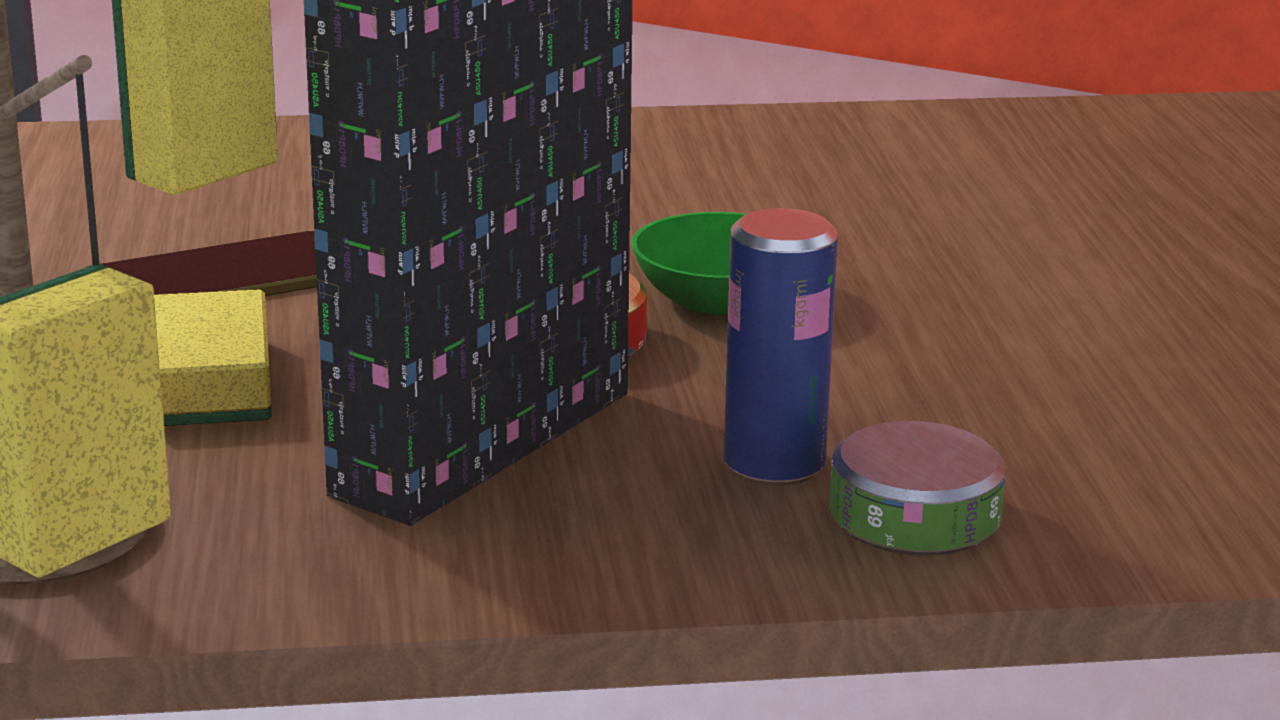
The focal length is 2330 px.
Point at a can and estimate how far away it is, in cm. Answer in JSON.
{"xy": [779, 345], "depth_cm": 115.4}
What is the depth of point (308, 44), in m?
1.075
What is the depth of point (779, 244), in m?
1.135
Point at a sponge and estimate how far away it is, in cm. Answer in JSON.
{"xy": [213, 357], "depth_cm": 124.5}
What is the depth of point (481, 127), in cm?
111.3
